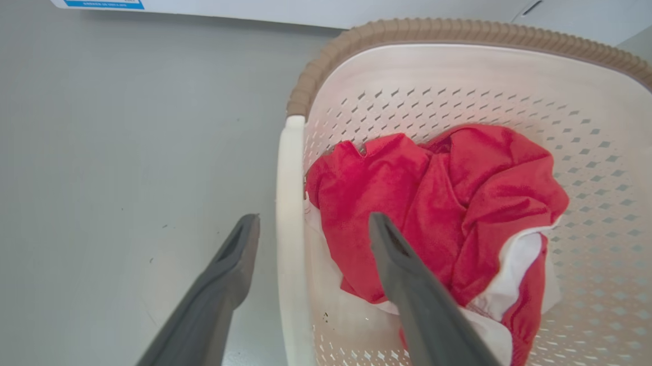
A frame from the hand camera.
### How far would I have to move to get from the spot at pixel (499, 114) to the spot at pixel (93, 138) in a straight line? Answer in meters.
0.38

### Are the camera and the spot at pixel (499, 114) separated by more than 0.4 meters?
Nope

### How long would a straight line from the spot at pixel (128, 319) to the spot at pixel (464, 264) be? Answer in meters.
0.28

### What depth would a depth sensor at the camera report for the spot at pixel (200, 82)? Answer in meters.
0.28

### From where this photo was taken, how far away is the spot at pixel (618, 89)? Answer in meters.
0.20

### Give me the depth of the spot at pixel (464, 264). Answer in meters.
0.22

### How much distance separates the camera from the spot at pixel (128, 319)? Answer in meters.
0.23

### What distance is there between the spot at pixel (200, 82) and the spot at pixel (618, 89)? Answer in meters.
0.36

